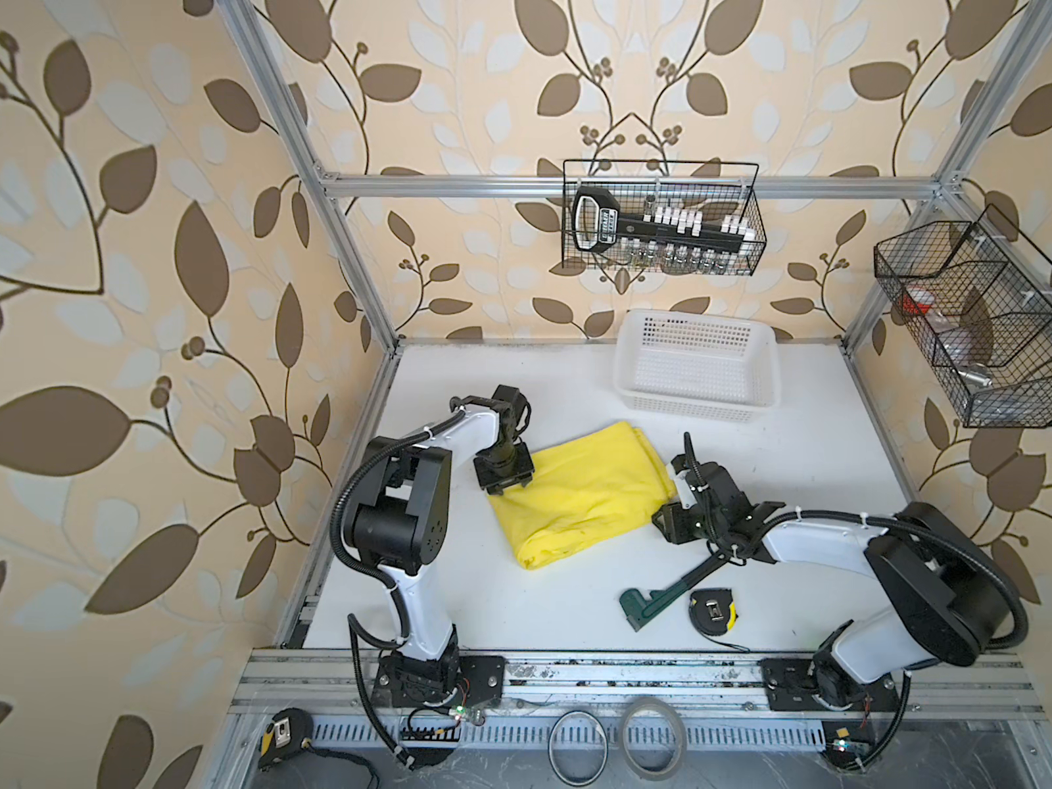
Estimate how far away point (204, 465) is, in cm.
68.0
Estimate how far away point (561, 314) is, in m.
1.204
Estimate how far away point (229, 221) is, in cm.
74.7
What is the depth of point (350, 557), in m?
0.492
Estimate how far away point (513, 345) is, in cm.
123.3
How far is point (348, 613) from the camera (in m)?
0.724
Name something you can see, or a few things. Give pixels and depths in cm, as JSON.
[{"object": "white plastic basket", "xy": [682, 363], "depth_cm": 118.3}]
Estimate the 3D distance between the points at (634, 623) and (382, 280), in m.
0.916
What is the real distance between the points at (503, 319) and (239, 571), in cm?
73.1
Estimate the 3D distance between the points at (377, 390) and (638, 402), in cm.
65.0
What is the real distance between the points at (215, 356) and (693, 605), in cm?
83.7
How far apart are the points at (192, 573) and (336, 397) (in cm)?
43.9
